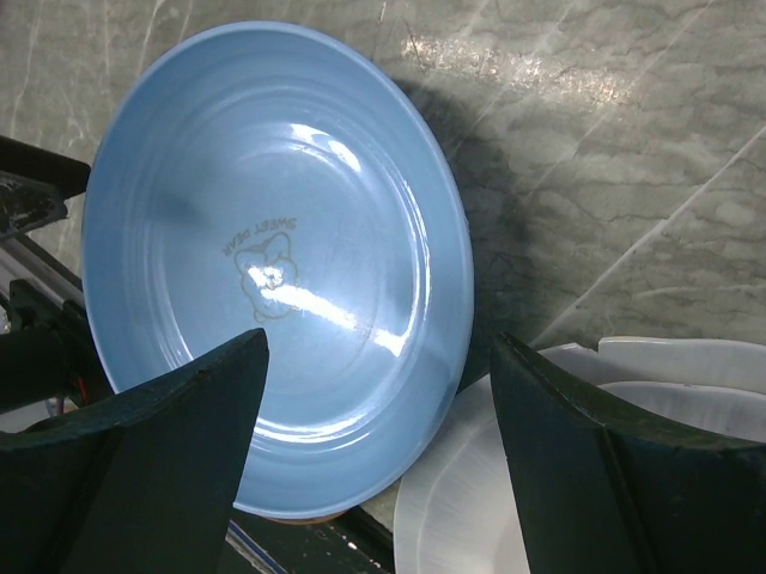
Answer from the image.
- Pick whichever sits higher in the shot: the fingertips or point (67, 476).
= the fingertips
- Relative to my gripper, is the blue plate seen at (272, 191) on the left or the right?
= left
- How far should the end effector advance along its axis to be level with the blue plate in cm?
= 8.1
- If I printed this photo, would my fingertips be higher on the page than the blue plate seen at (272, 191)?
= no
